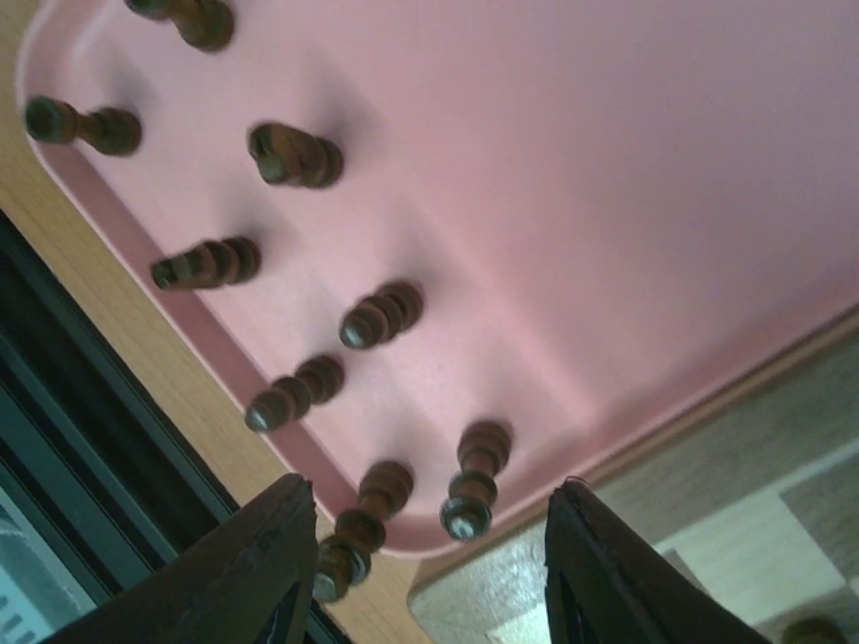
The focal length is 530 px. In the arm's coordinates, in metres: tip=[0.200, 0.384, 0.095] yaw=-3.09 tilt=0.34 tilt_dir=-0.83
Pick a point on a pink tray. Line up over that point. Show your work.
Pink tray: pixel (612, 187)
Going straight down, the gripper lands at: (491, 382)
Error right in the picture ≈ 0.033 m
Error up in the picture ≈ 0.061 m
Picture right, in the arm's axes = (cos(yaw), sin(yaw)) = (cos(-3.09), sin(-3.09)) = (-0.999, -0.052)
Picture up, in the arm's axes = (-sin(yaw), cos(yaw)) = (0.052, -0.999)
Move = error right · picture right + error up · picture up = 0.033 · (-0.999, -0.052) + 0.061 · (0.052, -0.999) = (-0.030, -0.063) m
New position = tip + move = (0.200, 0.384) + (-0.030, -0.063) = (0.170, 0.321) m
Length of the move = √((-0.030)² + (-0.063)²) = 0.070 m
Already lined up (within 0.02 m)? 0.070 ≥ 0.02, so no
